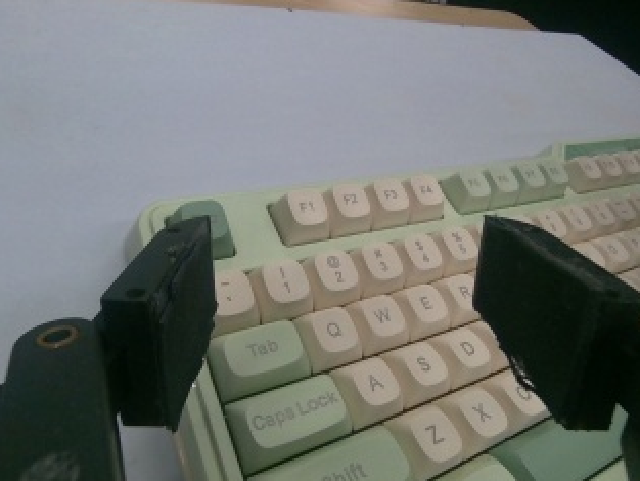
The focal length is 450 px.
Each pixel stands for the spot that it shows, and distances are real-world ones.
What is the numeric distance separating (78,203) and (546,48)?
0.50 meters

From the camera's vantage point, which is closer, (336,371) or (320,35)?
(336,371)

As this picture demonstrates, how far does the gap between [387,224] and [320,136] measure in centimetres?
10.3

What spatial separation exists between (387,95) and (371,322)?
0.721 feet

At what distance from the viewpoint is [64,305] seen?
0.15 m

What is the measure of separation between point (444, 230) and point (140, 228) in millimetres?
112

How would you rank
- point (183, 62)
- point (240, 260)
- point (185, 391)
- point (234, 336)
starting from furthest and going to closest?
point (183, 62) → point (240, 260) → point (234, 336) → point (185, 391)

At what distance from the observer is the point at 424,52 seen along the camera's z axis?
38.8 centimetres

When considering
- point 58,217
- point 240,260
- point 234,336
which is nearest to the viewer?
point 234,336

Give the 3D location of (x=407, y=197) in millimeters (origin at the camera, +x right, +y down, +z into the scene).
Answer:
(35, -17, 180)

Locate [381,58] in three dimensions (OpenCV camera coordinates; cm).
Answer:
(4.9, -14.5, 35.6)

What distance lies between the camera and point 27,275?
0.15 metres

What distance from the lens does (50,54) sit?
24.2cm

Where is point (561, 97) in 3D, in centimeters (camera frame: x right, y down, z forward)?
(21.5, -12.8, 40.4)

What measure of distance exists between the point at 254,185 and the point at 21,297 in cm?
11.0

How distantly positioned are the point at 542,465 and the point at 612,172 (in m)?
0.18

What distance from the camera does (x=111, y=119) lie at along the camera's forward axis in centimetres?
21.9

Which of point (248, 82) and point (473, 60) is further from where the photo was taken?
point (473, 60)

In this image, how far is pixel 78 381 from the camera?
0.06 m

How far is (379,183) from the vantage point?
178 millimetres

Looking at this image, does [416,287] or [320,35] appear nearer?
[416,287]

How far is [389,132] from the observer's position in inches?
11.22

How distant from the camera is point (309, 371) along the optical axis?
12.9 cm
